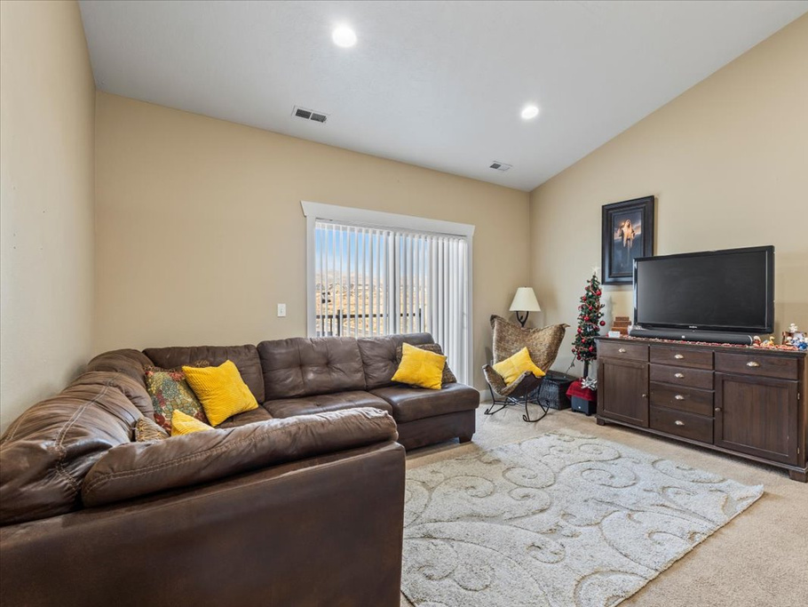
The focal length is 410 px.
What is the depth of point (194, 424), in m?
1.882
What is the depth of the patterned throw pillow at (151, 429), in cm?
146.4
